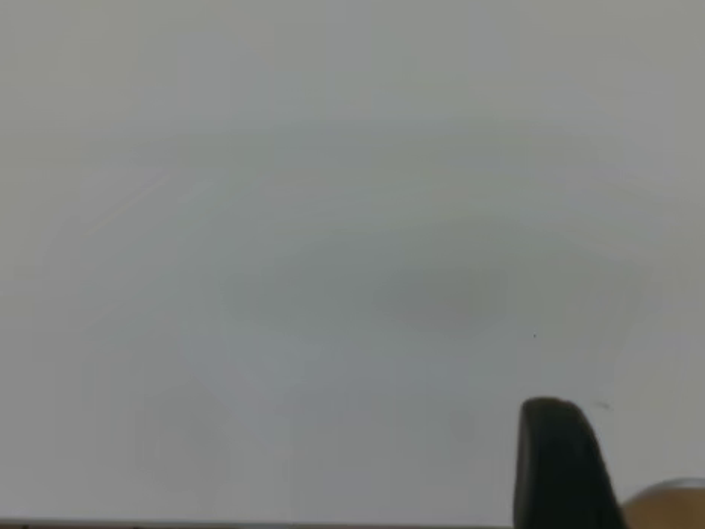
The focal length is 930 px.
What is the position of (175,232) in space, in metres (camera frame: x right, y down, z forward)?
(-0.098, -0.018, 0.515)

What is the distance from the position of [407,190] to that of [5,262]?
0.730ft

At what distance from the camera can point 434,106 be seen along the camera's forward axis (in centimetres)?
53.9

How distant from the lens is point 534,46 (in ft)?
1.81

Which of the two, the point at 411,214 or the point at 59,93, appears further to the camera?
the point at 59,93

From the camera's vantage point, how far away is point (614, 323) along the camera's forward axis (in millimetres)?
473

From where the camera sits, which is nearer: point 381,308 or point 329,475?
point 329,475

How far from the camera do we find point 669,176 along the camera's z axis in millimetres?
508

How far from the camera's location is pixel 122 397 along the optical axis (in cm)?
47.6

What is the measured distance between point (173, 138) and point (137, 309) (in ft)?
0.35

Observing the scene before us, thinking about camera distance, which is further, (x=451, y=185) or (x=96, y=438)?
(x=451, y=185)

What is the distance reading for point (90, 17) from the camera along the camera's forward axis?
0.59m

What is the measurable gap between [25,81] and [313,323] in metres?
0.24

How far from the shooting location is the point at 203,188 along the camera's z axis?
20.72 inches

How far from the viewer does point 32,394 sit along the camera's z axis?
1.578ft

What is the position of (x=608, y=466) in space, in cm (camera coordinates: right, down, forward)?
(12.2, 9.6, 44.3)

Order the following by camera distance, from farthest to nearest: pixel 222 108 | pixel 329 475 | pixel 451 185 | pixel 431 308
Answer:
1. pixel 222 108
2. pixel 451 185
3. pixel 431 308
4. pixel 329 475

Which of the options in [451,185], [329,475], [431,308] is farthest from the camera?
[451,185]

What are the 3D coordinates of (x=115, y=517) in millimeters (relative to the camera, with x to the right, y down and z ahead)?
(-112, 121, 451)

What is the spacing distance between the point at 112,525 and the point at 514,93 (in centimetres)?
31.9

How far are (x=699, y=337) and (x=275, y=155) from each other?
25.0cm

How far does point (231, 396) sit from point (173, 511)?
0.06 metres

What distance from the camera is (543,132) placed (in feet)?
1.73
